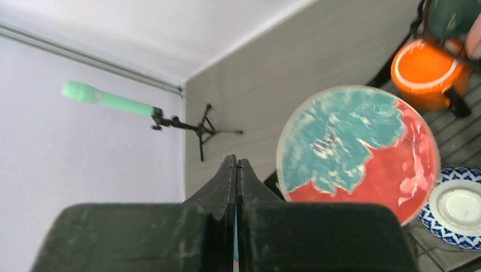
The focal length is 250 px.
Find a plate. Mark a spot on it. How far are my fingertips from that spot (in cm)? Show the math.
Where the fingertips would meet: pixel (236, 164), depth ~ 14.9 cm
Plate: pixel (450, 215), depth ~ 31.6 cm
Ahead = object depth - fingertip depth = 31.6 - 14.9 = 16.7 cm
Right of the fingertips ~ 27.4 cm
Down from the fingertips ~ 8.5 cm
Distance = sqrt(ahead**2 + right**2 + down**2) = sqrt(16.7**2 + 27.4**2 + 8.5**2) = 33.2 cm
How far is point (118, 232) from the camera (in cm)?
3.2
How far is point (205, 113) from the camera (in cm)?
80.3
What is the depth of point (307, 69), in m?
0.589
